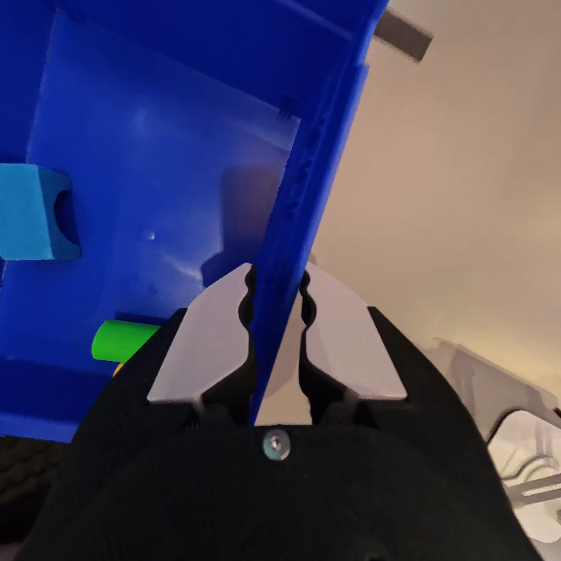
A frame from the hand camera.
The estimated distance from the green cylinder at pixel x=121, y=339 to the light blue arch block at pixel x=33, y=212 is 10 centimetres.
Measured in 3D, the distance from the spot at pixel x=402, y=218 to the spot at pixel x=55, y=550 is 27 centimetres.
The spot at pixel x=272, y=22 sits 13 centimetres from the camera.
